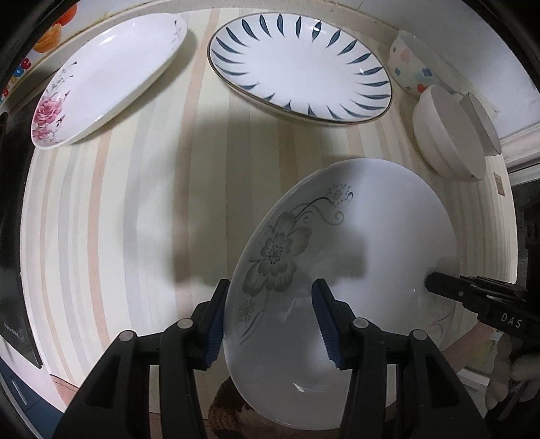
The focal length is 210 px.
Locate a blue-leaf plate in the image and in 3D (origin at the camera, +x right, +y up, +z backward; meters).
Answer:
(300,64), at (0.036, 0.192, -0.181)

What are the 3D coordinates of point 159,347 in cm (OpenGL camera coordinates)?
(-4.3, -4.5, -6.2)

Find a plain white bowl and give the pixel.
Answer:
(446, 135)

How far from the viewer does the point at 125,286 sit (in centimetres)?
13.7

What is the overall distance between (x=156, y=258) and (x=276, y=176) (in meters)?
0.116

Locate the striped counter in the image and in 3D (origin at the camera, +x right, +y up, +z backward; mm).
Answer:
(118, 203), at (-130, 24, -142)

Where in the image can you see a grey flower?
[275,254]

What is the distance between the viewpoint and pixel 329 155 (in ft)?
0.571

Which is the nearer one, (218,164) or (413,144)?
(218,164)

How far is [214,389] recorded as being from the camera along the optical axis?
140mm

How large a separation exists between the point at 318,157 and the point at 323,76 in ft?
0.379

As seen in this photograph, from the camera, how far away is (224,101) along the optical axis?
16.3 centimetres

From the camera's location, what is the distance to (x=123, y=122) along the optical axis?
146 millimetres

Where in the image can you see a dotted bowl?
(412,64)

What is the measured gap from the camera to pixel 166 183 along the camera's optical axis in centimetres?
15.0

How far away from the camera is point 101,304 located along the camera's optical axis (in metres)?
0.131

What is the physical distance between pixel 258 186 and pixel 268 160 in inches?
0.95

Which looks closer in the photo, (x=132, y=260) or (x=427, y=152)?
(x=132, y=260)

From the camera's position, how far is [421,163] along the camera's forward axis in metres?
0.195

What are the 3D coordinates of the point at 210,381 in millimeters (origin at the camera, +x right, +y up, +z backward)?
(-52, -132, -140)

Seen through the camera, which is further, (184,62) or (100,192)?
(184,62)

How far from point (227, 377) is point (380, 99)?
32.6cm

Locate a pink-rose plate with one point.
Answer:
(101, 74)
